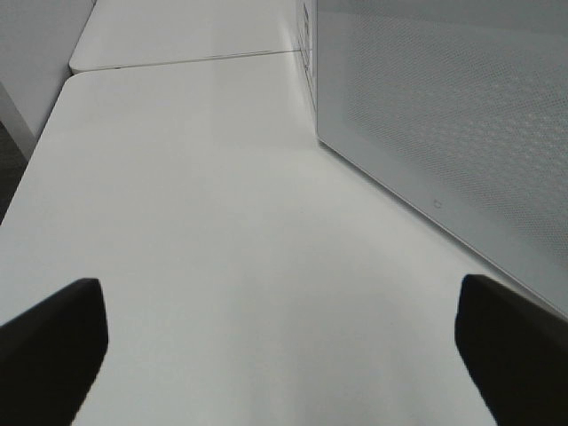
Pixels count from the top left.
### What's the depth of point <546, 323> in this frame? Give it in mm. Leave out the unit.
91

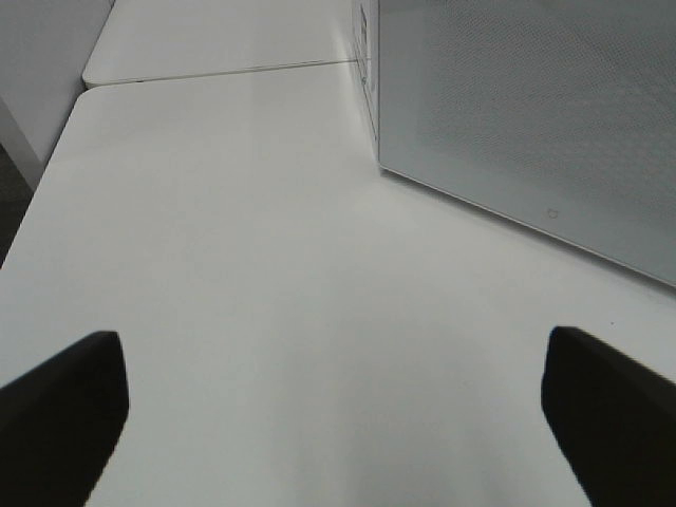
### What's the depth of point <264, 68> in this frame? Give it in mm. Leave out the unit.
684

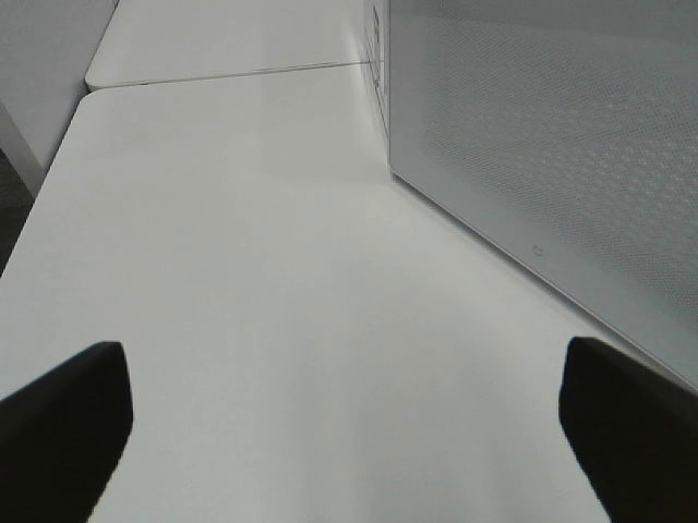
### What's the depth of point <227, 390> in this frame? Give it in mm. Leave out the unit.
390

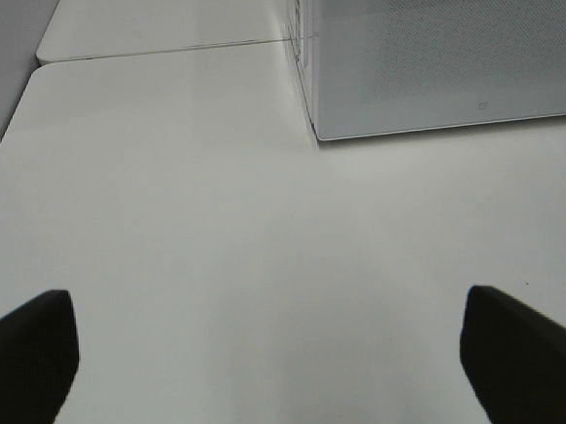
### What's the depth of the bare table at <205, 229> in this frame? Give it in mm. Leave out the unit.
459

